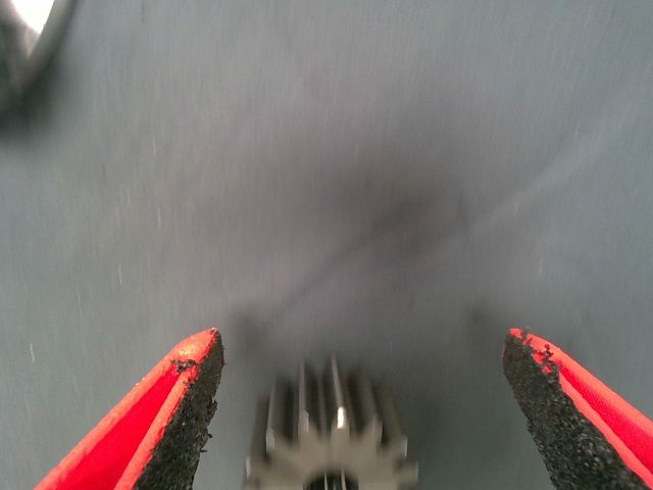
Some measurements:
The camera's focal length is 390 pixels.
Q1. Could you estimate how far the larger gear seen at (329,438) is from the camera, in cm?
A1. Seen from the camera, the larger gear seen at (329,438) lies at a depth of 10.1 cm.

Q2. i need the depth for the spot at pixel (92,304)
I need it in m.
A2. The range from the camera to the spot at pixel (92,304) is 0.119 m.

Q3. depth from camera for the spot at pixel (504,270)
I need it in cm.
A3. The estimated depth of the spot at pixel (504,270) from the camera is 12.8 cm.

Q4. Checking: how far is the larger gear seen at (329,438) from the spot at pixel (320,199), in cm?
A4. distance from the larger gear seen at (329,438) to the spot at pixel (320,199) is roughly 6.6 cm

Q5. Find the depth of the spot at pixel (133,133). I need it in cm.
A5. The spot at pixel (133,133) has a depth from the camera of 10.8 cm.

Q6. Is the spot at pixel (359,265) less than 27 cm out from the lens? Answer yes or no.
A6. Yes

